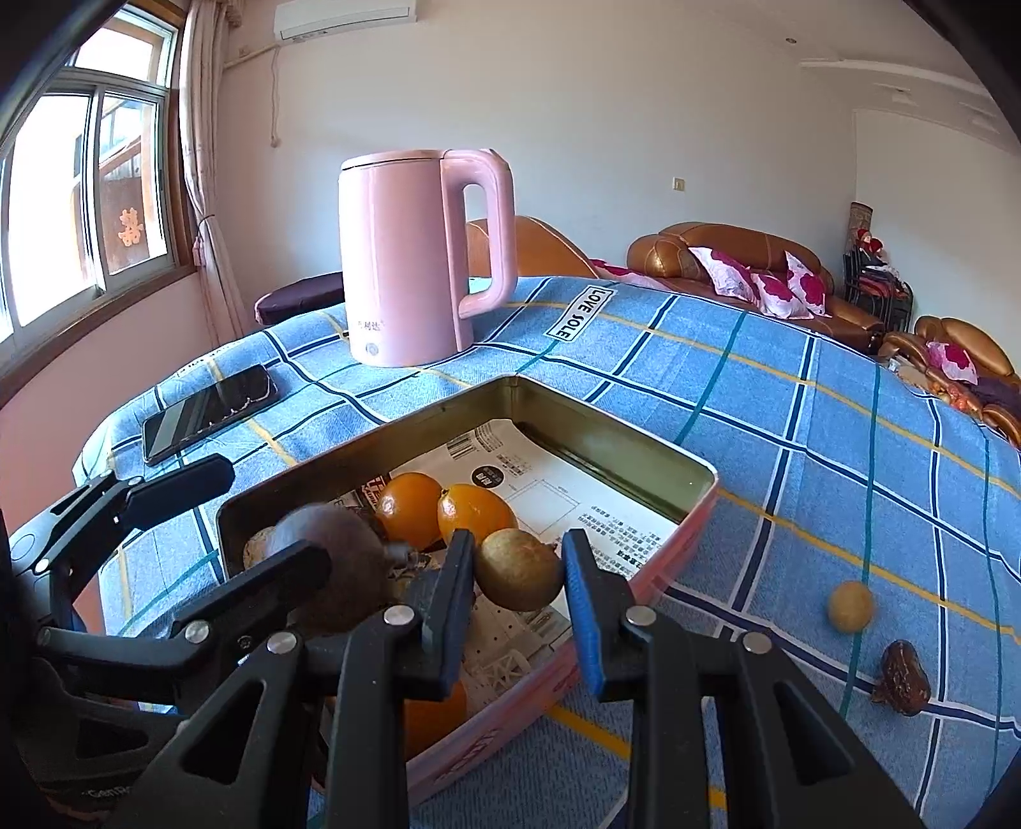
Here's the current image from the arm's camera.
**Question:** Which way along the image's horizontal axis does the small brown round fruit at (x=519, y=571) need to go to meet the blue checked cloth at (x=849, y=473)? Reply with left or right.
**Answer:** Right

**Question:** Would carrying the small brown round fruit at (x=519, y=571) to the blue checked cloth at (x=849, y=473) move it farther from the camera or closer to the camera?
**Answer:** Farther

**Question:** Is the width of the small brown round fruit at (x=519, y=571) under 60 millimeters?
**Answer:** Yes

